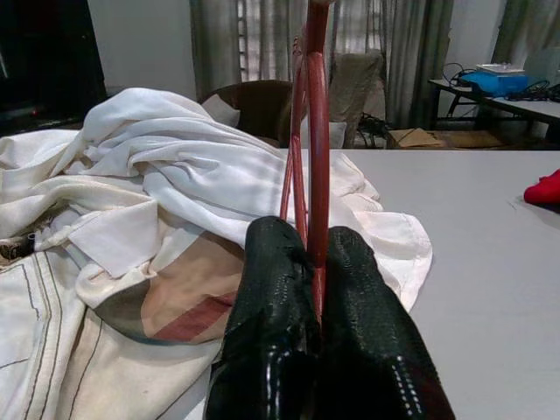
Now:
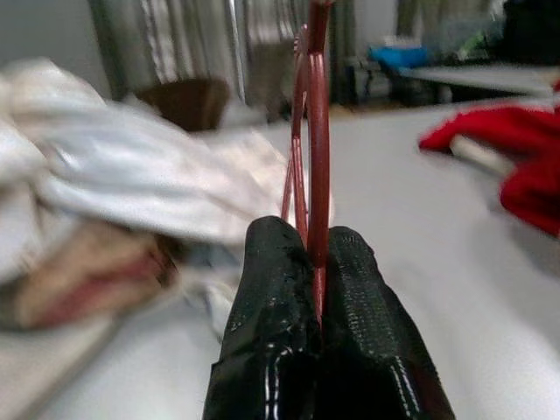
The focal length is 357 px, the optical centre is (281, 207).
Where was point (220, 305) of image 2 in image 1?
hidden
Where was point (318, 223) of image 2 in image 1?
on the gripper
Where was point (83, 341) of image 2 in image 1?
[198, 364]
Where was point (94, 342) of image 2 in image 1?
[207, 366]
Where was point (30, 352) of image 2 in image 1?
[155, 365]
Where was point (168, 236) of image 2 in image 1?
hidden
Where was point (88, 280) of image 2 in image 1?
[207, 305]
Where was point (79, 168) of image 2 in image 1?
[204, 193]
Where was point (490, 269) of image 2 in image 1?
out of view
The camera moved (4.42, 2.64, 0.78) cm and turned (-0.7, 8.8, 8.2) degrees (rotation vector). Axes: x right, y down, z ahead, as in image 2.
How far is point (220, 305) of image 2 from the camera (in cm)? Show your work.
Same point in image 1: hidden, so can't triangulate
Depth by eye: about 22.3 cm
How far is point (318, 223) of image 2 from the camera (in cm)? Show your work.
Same point in image 1: it moves with the camera, so can't triangulate
Depth by eye: about 7.4 cm
